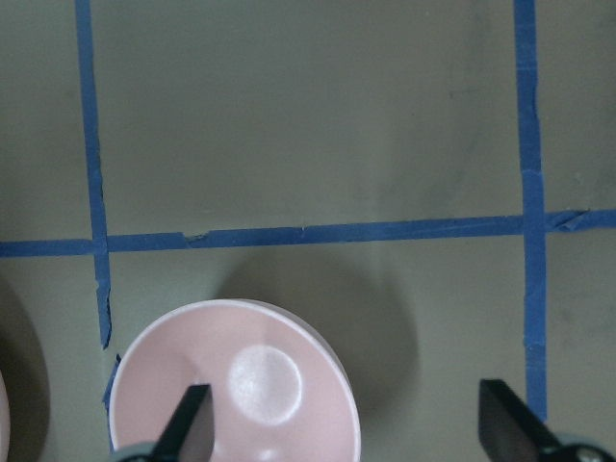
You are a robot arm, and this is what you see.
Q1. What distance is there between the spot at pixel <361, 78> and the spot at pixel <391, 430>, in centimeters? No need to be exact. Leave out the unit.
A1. 19

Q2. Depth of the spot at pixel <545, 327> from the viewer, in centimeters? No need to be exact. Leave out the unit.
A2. 23

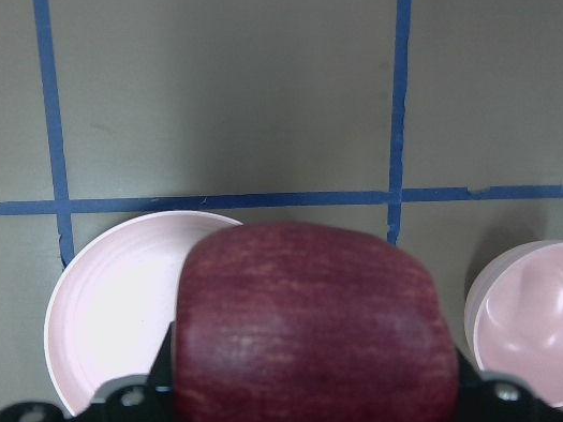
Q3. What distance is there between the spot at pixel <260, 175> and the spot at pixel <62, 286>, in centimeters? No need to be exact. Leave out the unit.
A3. 16

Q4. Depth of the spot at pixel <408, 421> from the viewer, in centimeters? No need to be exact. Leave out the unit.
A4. 11

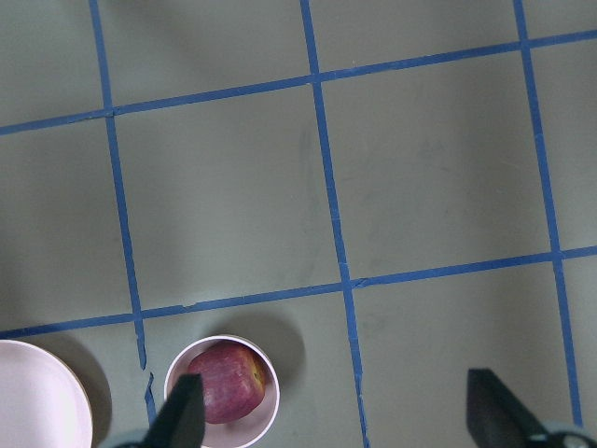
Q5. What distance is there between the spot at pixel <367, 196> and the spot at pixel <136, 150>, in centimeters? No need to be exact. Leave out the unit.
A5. 27

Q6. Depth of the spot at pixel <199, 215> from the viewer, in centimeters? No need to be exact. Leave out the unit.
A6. 50

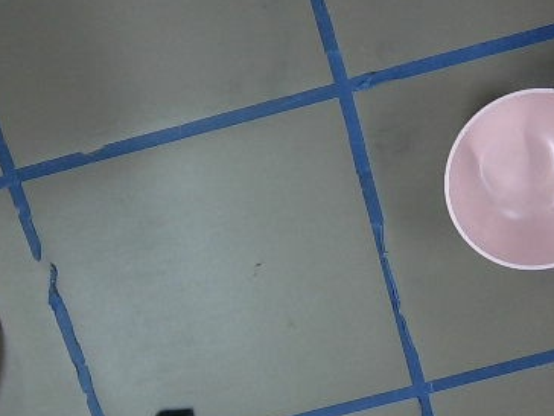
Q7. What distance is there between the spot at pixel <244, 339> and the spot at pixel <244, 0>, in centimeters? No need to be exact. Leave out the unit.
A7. 25

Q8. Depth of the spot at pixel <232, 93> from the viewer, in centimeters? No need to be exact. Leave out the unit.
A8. 50

